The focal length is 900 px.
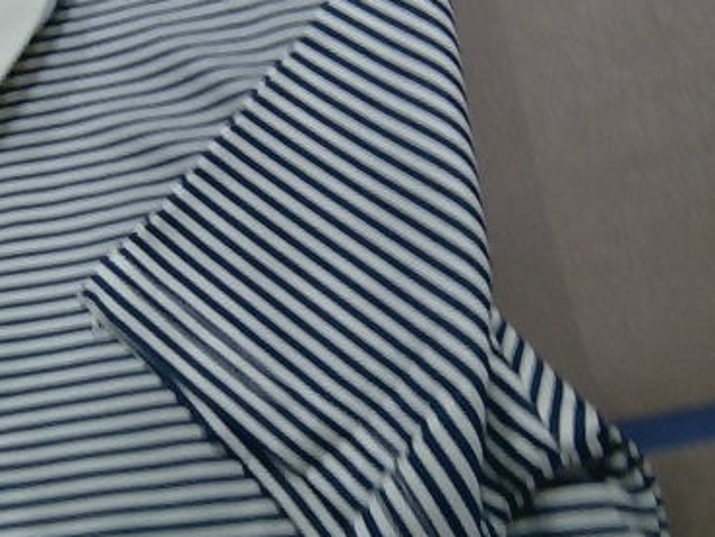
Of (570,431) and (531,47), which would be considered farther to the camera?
(531,47)

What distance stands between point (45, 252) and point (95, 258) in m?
0.021

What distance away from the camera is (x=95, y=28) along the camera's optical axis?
1.108 ft

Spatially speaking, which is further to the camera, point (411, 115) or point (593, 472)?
point (411, 115)

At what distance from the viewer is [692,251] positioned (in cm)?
25.8

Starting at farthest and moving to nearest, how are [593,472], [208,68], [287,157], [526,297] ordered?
[208,68], [287,157], [526,297], [593,472]

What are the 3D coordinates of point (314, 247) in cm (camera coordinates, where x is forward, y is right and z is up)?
(27.4, -1.3, 0.6)

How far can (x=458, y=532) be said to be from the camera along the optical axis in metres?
0.232

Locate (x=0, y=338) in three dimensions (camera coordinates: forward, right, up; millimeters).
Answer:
(298, -122, -24)

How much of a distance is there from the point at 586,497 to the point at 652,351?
46mm

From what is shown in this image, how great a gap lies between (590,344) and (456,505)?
60mm

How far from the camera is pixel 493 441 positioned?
0.787ft

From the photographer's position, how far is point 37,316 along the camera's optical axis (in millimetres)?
297

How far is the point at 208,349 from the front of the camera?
10.68 inches

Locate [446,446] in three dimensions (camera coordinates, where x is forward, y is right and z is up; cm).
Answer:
(23.8, 2.4, -4.7)

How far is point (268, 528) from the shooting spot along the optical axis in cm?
25.3

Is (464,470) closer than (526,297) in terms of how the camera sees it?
Yes

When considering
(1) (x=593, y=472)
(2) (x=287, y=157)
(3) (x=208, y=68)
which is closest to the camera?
(1) (x=593, y=472)

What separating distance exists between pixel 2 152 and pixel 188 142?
7.6 cm

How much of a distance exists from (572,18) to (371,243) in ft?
0.318

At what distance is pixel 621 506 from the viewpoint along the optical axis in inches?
9.03

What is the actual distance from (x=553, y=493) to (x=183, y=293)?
0.125 m

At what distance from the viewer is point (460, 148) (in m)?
0.270
